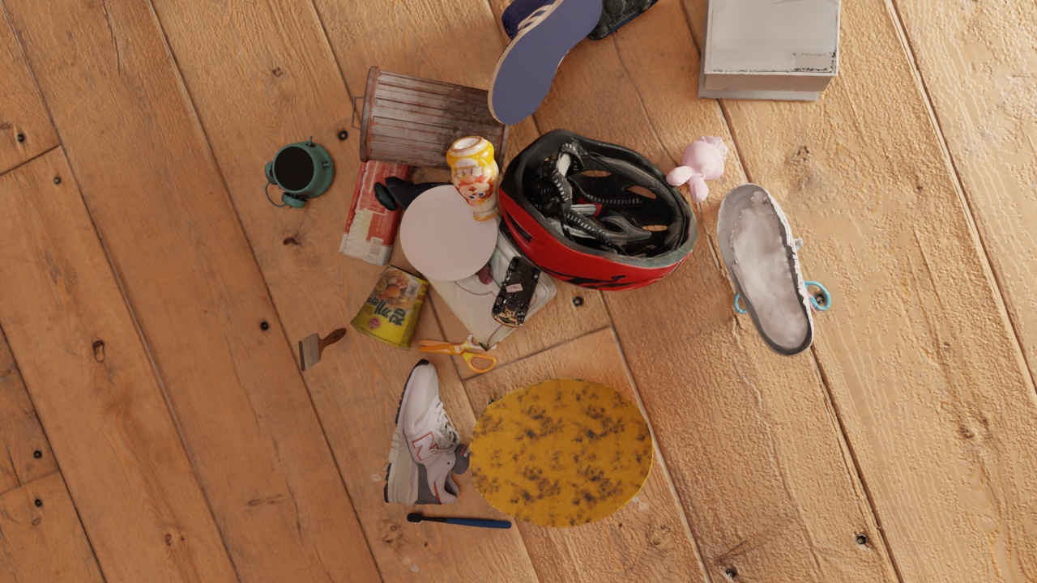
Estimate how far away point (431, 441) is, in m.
1.089
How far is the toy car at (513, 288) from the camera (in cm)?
100.9
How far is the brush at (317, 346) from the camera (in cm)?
111.6
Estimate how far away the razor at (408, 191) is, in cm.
110.0
